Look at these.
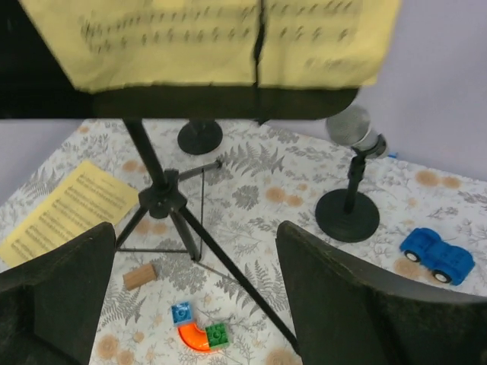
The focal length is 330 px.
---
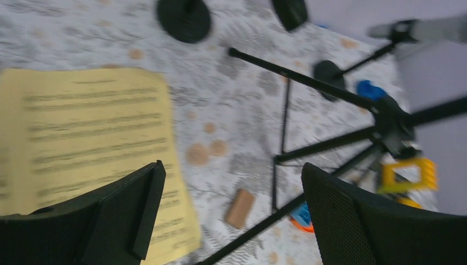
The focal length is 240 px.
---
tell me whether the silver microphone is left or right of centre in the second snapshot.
right
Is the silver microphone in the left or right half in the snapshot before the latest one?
right
